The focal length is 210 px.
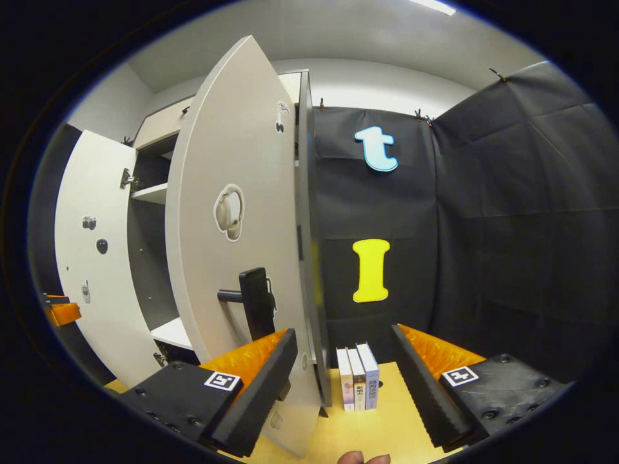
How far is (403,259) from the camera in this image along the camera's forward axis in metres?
0.897

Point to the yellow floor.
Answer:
(374, 432)

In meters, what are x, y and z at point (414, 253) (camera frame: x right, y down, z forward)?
(0.504, 0.117, 0.895)

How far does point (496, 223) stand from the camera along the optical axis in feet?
1.778

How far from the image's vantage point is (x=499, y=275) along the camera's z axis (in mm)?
514

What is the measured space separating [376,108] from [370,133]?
262 millimetres

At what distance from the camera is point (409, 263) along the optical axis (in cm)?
89.5

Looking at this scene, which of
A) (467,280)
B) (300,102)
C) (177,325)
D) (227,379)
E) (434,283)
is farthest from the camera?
(434,283)

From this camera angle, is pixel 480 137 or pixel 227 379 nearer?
pixel 227 379

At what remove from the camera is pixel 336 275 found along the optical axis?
905mm

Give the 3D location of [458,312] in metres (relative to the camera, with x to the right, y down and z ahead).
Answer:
(0.678, 0.426, 0.704)

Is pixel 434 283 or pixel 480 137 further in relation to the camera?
pixel 434 283

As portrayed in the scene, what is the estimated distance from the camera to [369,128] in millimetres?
909

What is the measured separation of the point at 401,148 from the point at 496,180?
0.530 meters

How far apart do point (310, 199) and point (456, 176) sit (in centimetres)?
81.4

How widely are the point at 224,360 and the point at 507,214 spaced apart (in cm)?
87.4

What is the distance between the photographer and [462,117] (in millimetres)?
632

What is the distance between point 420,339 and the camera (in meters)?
0.101
